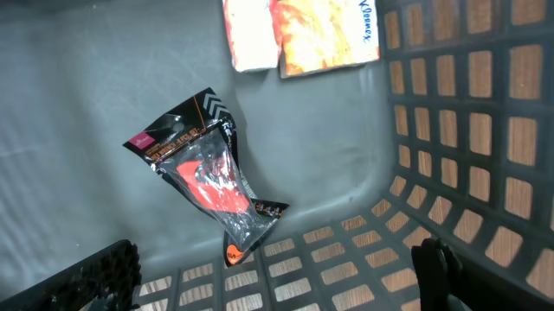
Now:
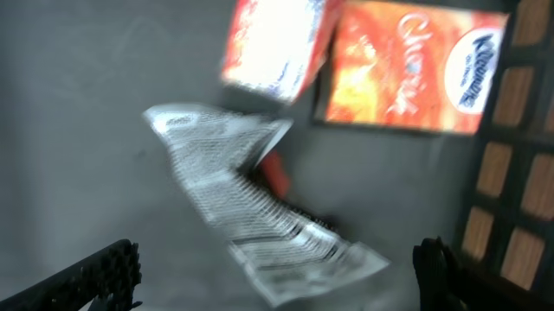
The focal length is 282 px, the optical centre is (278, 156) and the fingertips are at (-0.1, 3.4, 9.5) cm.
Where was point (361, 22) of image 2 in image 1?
[290, 11]
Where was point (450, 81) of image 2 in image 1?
[351, 31]
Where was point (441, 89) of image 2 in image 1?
[347, 37]
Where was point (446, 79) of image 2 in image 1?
[348, 31]
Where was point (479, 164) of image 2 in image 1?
[390, 77]
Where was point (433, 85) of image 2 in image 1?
[342, 36]
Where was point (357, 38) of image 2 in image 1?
[291, 21]
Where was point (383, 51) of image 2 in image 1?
[308, 24]
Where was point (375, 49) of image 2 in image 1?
[303, 25]
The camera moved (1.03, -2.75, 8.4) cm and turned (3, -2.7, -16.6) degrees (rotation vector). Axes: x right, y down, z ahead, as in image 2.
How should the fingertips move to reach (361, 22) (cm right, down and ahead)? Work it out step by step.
Match in image 1: (290, 11)
Lens distortion: small
Without the rotation = (290, 11) rotated by (-3, 2.7, 16.6) degrees = (341, 39)
Disparity in x = 341 - 361 = -20 px
Pixels from centre = 341 - 278 = 63 px
Depth = (focal length * move right - pixels from centre * move ahead) / disparity = (282 * 1.03 - 63 * 8.4) / (-20) = (290.46 - 529.2) / (-20) = -238.74 / (-20) = 11.9 cm
Right of the camera = (x - centre x) * depth / focal length = (361 - 278) * 11.9 / 282 = 3.5 cm
Down from the camera = (y - centre y) * depth / focal length = (22 - 156) * 11.9 / 282 = -5.7 cm
From the fingertips = (right, down, depth) - fingertips = (3.5, -5.7, 11.9) - (-0.1, 3.4, 9.5) = (3.6, -9.1, 2.4) cm
Between the fingers? no
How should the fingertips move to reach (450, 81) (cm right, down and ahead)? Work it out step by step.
Match in image 1: (351, 31)
Lens distortion: small
Without the rotation = (351, 31) rotated by (-3, 2.7, 16.6) degrees = (394, 74)
Disparity in x = 394 - 450 = -56 px
Pixels from centre = 394 - 278 = 116 px
Depth = (focal length * move right - pixels from centre * move ahead) / disparity = (282 * 1.03 - 116 * 8.4) / (-56) = (290.46 - 974.4) / (-56) = -683.94 / (-56) = 12.2 cm
Right of the camera: about 7.6 cm
Down from the camera: about -3.3 cm
From the fingertips = (right, down, depth) - fingertips = (7.6, -3.3, 12.2) - (-0.1, 3.4, 9.5) = (7.7, -6.7, 2.7) cm
Between the fingers? no
